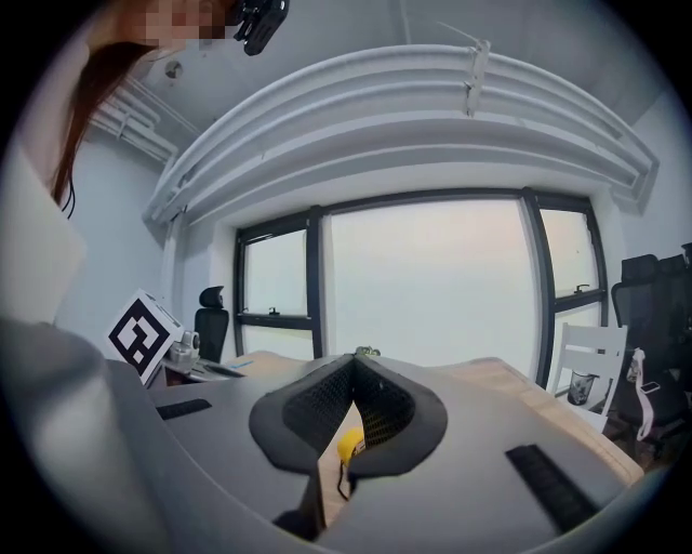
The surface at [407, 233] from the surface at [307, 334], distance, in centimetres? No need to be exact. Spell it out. one hundred six centimetres
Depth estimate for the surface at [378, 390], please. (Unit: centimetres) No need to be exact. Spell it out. eight centimetres
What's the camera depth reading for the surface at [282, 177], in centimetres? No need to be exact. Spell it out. one hundred three centimetres
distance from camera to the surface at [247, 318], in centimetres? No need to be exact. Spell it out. one hundred thirty-five centimetres
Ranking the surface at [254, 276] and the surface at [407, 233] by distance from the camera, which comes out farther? the surface at [254, 276]
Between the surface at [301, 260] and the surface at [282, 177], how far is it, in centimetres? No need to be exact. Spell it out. sixty-five centimetres
